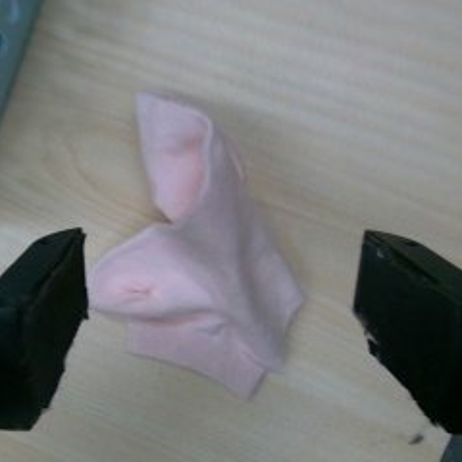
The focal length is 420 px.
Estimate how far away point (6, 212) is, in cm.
20.4
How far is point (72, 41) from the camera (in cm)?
19.8
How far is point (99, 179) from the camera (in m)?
0.20
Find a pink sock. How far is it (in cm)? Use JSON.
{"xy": [197, 280], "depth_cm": 19.1}
